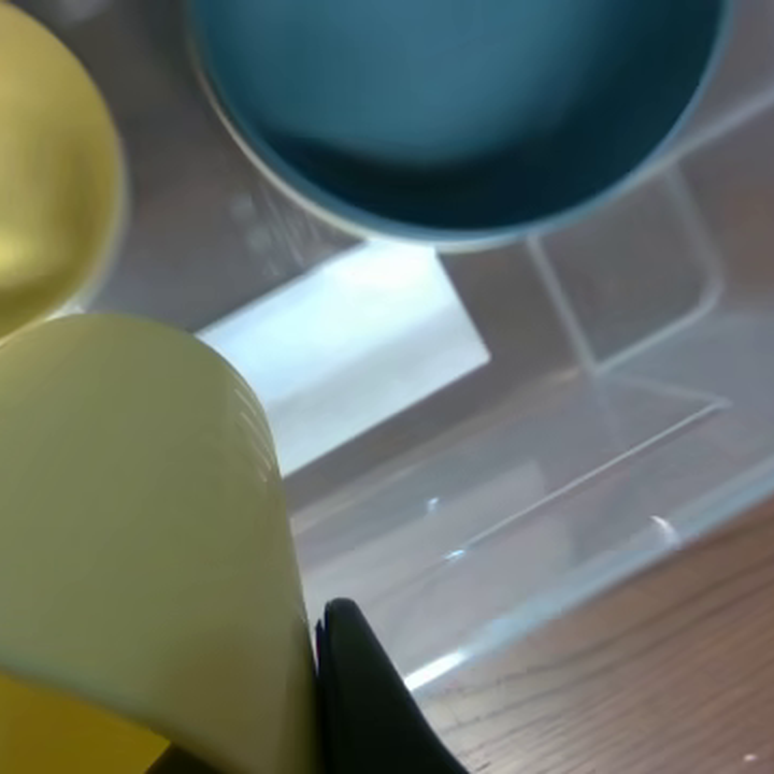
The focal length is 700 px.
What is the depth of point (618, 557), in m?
0.182
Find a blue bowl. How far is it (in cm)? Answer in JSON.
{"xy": [446, 119], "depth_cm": 26.9}
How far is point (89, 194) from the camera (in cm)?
26.4
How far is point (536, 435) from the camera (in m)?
0.316
